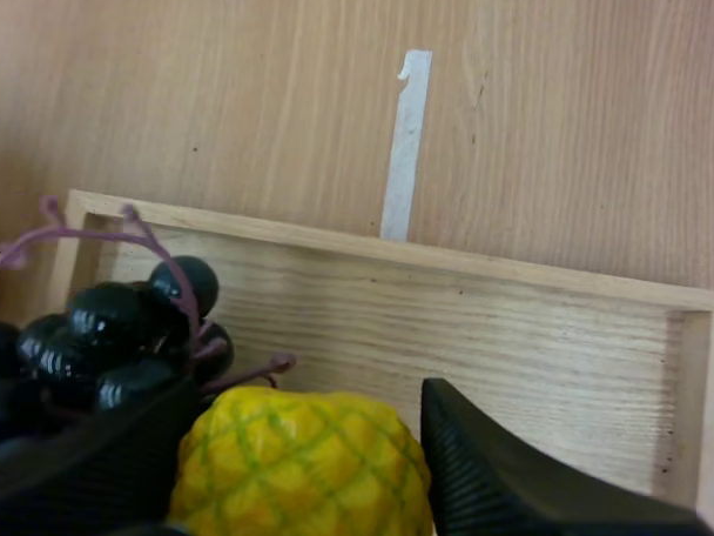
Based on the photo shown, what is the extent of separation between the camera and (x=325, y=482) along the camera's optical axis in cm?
8.3

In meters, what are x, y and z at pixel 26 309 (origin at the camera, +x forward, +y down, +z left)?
(0.205, 0.019, 0.149)

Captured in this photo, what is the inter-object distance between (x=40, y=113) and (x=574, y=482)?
25.6 cm

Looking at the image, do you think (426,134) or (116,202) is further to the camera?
(426,134)

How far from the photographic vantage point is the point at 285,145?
0.21m

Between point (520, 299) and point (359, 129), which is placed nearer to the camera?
point (520, 299)

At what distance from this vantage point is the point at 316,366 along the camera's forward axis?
0.19 metres

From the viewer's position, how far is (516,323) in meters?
0.19

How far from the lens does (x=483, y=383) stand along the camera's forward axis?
0.18 meters

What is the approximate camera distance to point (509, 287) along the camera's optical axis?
0.612 feet

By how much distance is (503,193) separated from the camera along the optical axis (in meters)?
0.20

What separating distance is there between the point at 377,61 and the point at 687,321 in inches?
6.77

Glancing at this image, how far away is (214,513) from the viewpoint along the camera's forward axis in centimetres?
8.4

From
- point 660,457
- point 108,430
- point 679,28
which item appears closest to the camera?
point 108,430

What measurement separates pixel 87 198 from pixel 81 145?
44 mm

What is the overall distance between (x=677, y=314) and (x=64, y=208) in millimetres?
270

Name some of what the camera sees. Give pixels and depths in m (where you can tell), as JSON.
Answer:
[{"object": "pineapple", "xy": [301, 470]}, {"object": "tray", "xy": [476, 329], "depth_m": 0.186}, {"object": "grapes", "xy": [113, 334]}]

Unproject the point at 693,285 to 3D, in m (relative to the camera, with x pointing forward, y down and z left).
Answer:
(0.193, 0.007, -0.145)
